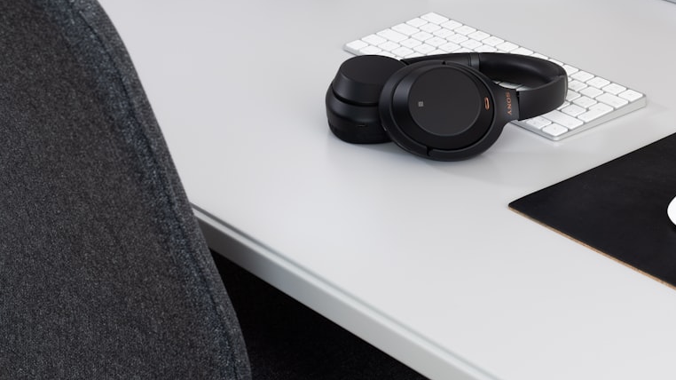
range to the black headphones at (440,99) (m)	1.4
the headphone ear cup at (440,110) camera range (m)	1.4
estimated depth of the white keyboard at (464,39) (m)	1.6
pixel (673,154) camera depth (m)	1.4
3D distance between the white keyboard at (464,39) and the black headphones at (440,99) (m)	0.2
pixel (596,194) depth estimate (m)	1.4
